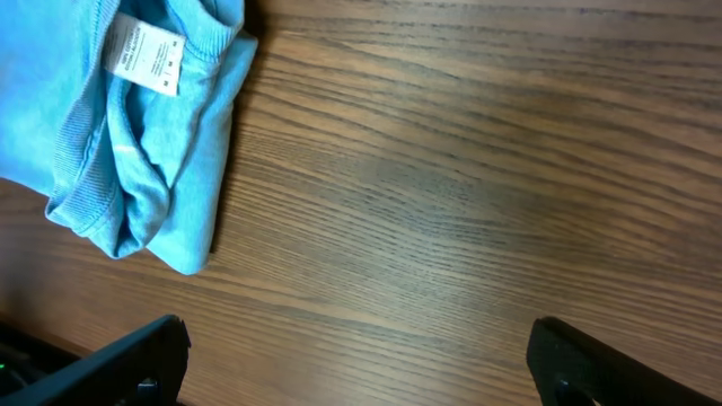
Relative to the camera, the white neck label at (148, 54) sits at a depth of 16.4 centimeters.
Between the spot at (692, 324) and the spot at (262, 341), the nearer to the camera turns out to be the spot at (692, 324).
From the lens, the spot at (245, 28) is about 18.7 centimeters away.
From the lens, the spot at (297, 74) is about 18.9 centimeters away.
